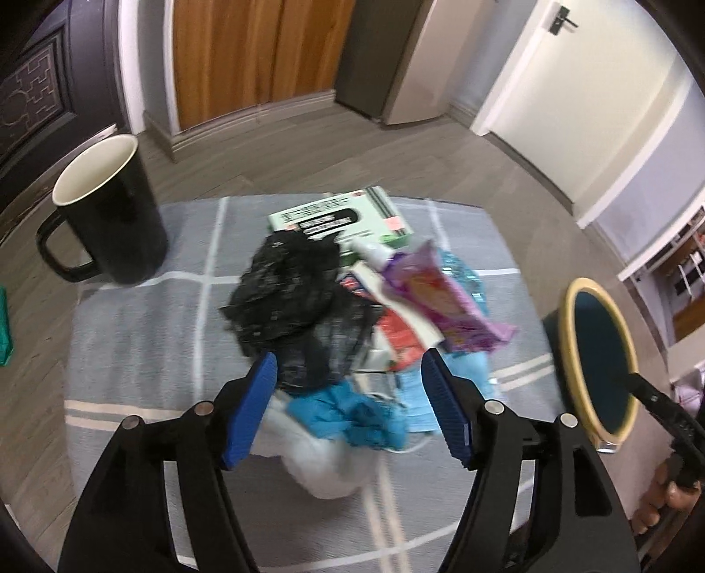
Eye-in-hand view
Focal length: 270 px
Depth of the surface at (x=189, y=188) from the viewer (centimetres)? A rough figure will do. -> approx. 55 centimetres
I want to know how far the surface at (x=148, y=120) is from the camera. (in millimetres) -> approx. 587 millimetres
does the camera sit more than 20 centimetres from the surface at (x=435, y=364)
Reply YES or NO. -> NO
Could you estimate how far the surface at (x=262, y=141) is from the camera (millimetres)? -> approx. 690 millimetres
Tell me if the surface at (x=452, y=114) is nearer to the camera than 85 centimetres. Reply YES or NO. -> NO
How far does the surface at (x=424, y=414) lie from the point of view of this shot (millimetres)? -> approx. 190 millimetres
